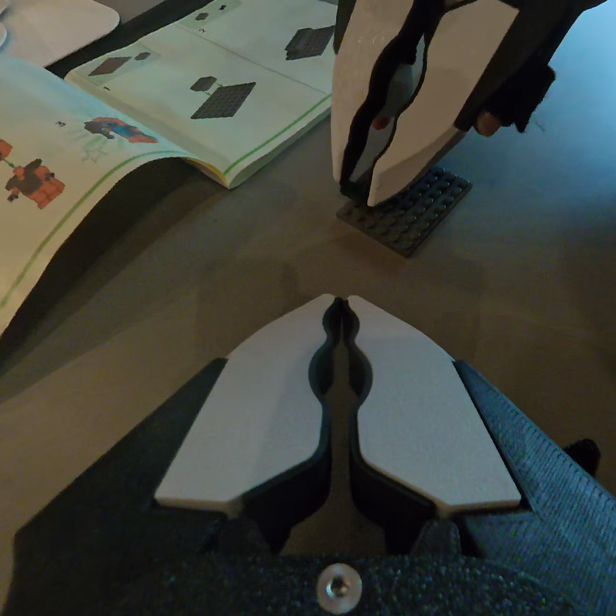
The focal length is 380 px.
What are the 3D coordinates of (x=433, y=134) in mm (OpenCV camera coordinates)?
(55, -74, 162)

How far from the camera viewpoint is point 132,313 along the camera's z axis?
0.655 ft

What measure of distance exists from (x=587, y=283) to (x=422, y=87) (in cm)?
12.1

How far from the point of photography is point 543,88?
158 mm

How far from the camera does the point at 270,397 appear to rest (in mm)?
84

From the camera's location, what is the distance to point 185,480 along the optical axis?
6.7cm

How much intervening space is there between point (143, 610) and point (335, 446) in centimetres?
11.3

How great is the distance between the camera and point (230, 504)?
6.3cm

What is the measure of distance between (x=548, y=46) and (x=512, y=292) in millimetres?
99

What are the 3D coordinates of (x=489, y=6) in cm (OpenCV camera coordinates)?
(6.8, -11.0, 13.9)

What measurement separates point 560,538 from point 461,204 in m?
0.19

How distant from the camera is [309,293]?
7.59 inches

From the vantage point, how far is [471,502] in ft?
0.20

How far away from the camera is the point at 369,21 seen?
0.551ft

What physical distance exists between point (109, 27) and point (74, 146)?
0.717ft

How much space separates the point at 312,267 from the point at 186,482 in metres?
0.15

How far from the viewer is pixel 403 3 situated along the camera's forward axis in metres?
0.16

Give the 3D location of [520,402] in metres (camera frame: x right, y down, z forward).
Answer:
(0.091, 0.041, 0.152)
